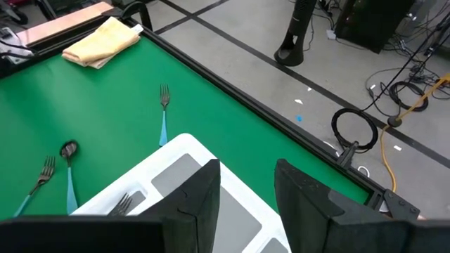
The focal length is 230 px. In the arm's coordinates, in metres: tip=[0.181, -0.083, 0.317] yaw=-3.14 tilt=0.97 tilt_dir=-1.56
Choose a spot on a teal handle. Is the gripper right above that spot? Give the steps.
Teal handle: pixel (72, 197)
Going straight down, the gripper lands at: (234, 250)
Offset right in the picture ≈ -0.298 m
Offset up in the picture ≈ 0.083 m
Picture right, in the arm's axes = (cos(yaw), sin(yaw)) = (cos(-3.14), sin(-3.14)) = (-1.000, -0.002)
Picture up, in the arm's axes = (-sin(yaw), cos(yaw)) = (0.002, -1.000)
Move = offset right · picture right + offset up · picture up = -0.298 · (-1.000, -0.002) + 0.083 · (0.002, -1.000) = (0.298, -0.082) m
New position = tip + move = (0.181, -0.083) + (0.298, -0.082) = (0.479, -0.165) m
Distance to move = √(0.298² + (-0.082)²) = 0.309 m
Lined up (within 0.02 m)? 0.309 ≥ 0.02, so no
